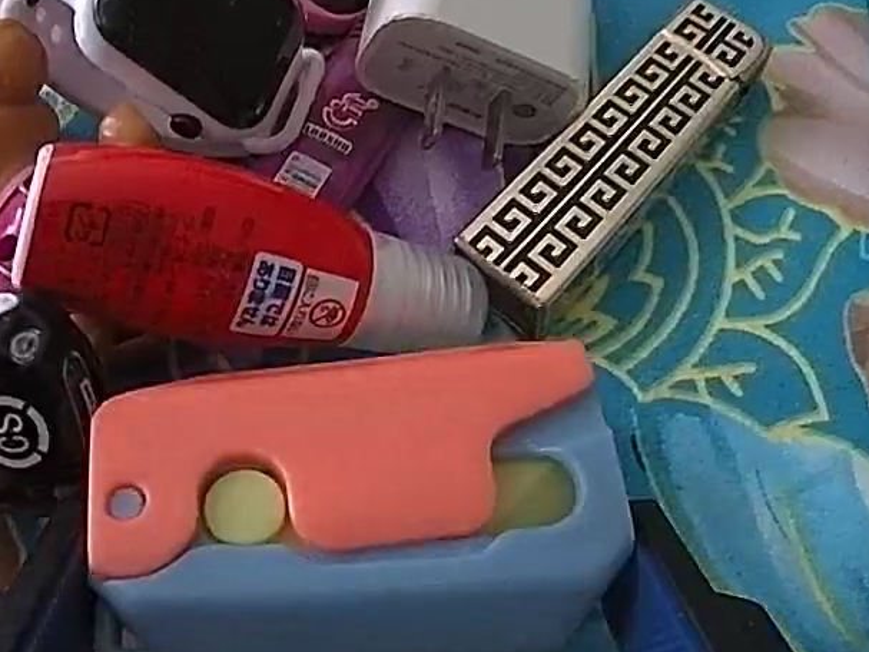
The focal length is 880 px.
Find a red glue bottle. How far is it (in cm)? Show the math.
Position in the image: (214, 257)
Edge pixels: (239, 342), (271, 180)
Size in the image = √((271 - 239)² + (342 - 180)²) = 165 px
Real size ≈ 2.5 cm
Distance from the camera = focal length · real size / size in the image = 880 · 2.5 / 165 = 13.3 cm
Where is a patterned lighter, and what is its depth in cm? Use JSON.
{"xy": [622, 164], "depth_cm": 15.0}
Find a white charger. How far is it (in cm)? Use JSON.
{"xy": [486, 6], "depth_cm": 14.9}
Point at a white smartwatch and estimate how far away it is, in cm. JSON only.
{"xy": [185, 27], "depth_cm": 14.0}
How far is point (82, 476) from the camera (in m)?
0.121
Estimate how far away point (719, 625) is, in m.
0.084
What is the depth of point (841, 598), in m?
0.124
